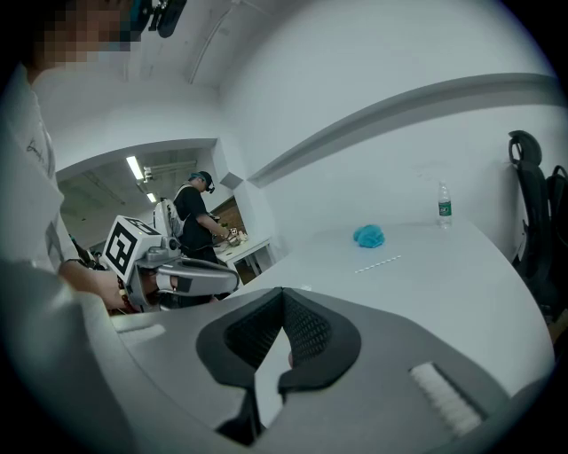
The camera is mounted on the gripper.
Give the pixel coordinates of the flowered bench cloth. Not in frame.
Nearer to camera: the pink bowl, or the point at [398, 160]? Not found.
